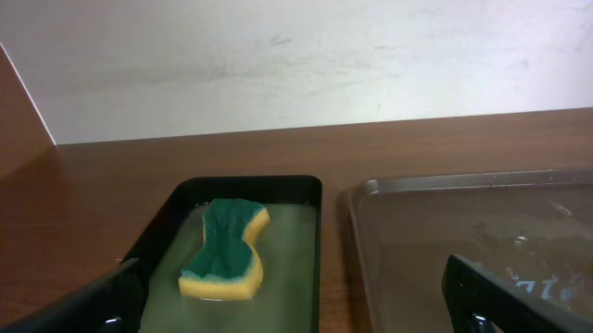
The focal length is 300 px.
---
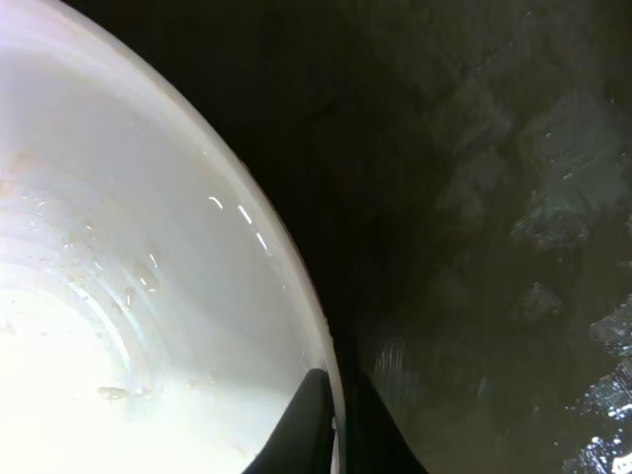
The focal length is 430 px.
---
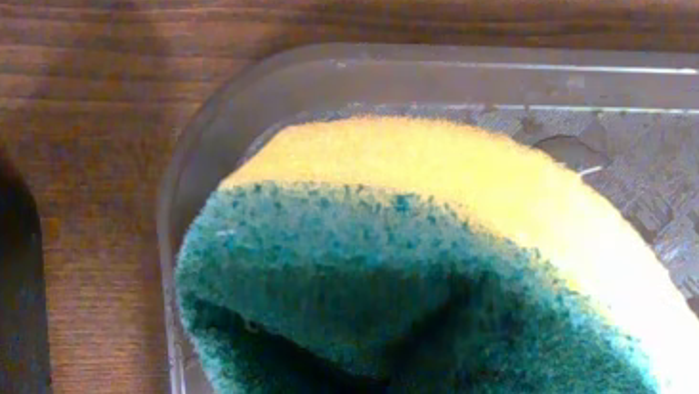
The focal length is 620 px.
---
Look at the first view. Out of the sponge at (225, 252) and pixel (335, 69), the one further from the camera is pixel (335, 69).
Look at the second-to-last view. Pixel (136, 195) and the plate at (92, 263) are 2.5 centimetres apart.
